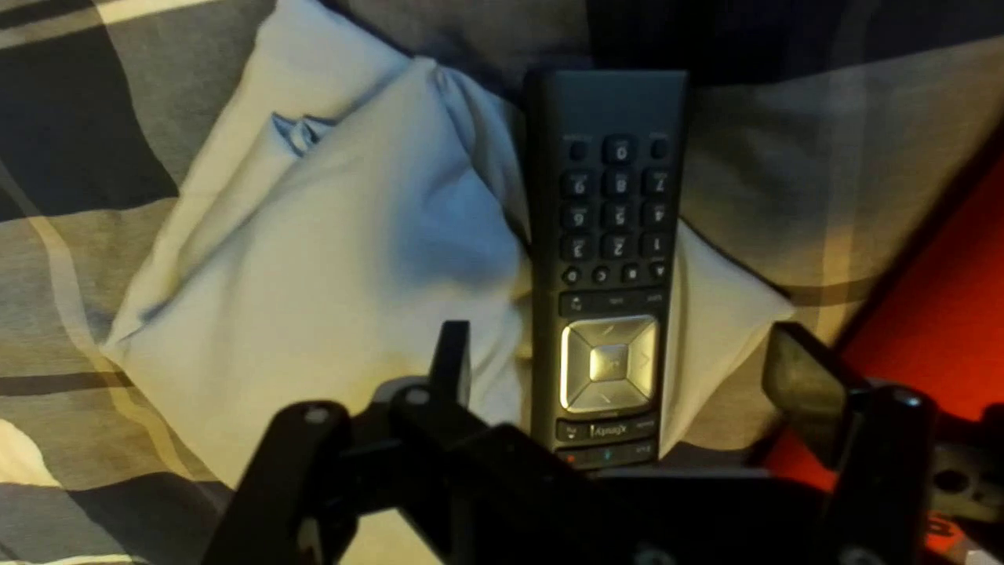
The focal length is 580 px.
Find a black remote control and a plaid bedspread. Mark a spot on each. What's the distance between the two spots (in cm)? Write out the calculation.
Black remote control: at (605, 114), depth ≈ 17.1 cm
Plaid bedspread: at (849, 103), depth ≈ 17.5 cm
Difference in the image plane ≈ 7.5 cm
Depth difference = 17.5 − 17.1 = 0.4 cm
Distance = √(difference in the image plane² + depth difference²) = √(7.5² + 0.4²) = 7.5 cm
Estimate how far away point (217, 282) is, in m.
0.168
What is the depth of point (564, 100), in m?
0.168
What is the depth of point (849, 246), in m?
0.198
